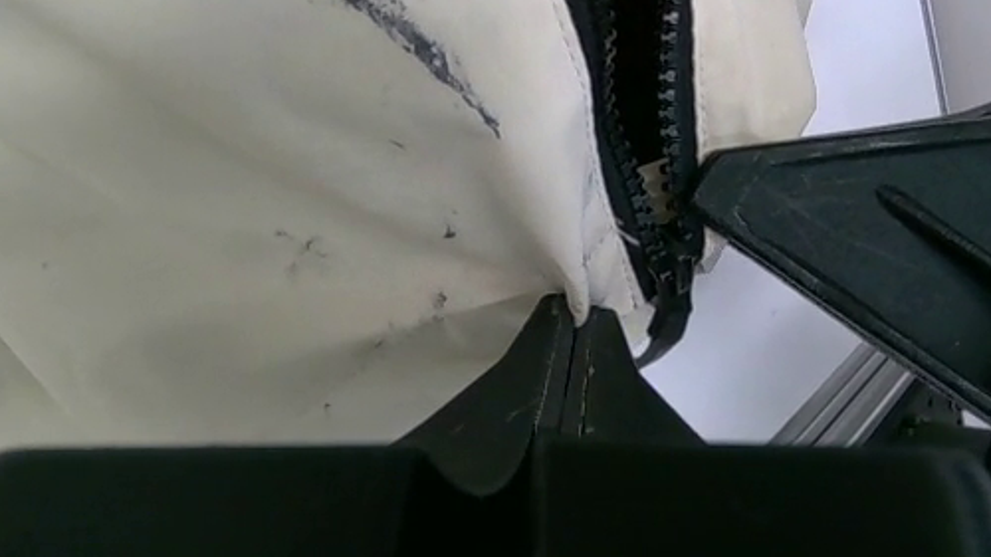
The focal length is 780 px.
### What's the range from the camera to the zipper near column 593, row 14?
approx. 12.7 cm

### How far left or right of the fingertips is the zipper near column 593, row 14?
right: 0.3 cm

